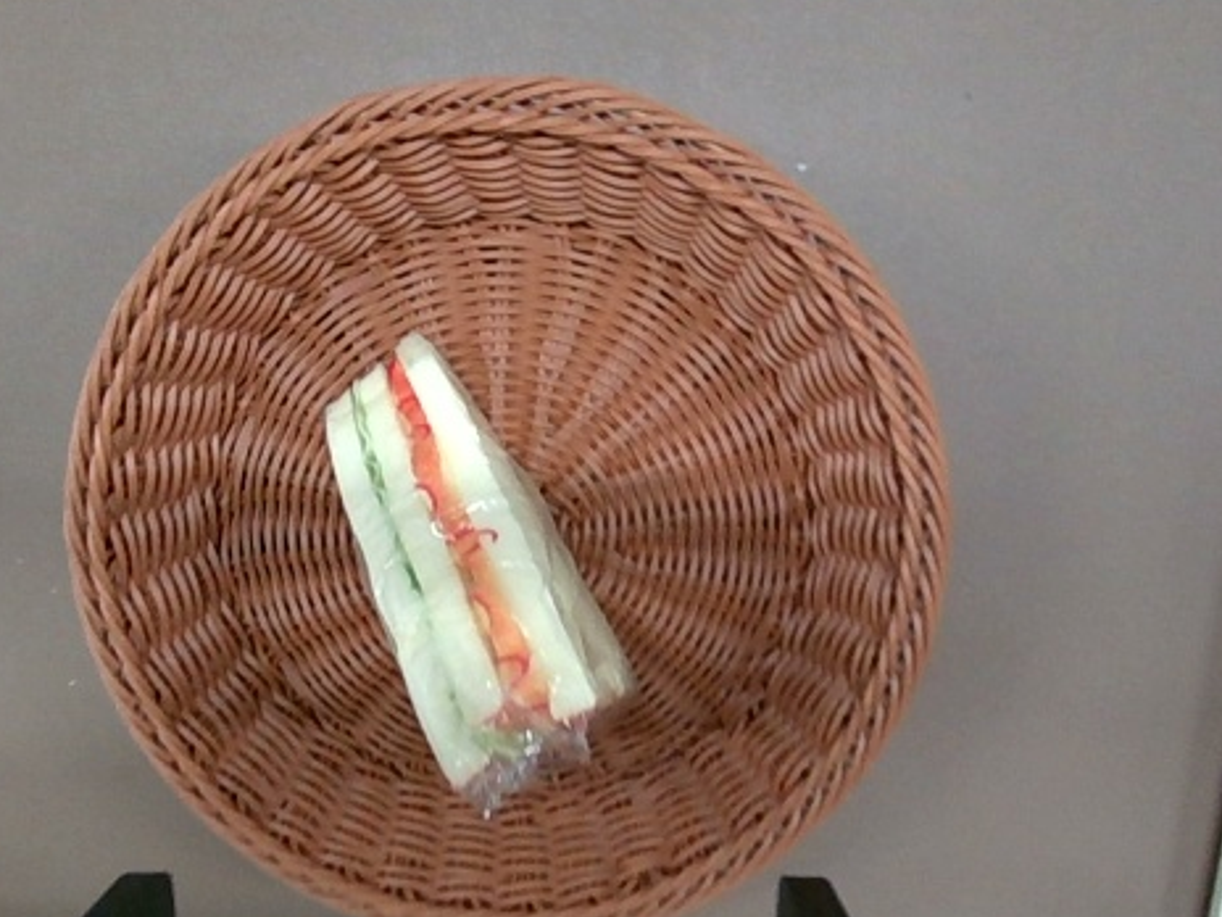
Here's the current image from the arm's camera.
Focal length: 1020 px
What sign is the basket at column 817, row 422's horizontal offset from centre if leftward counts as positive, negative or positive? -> negative
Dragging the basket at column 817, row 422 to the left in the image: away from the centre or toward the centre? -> toward the centre
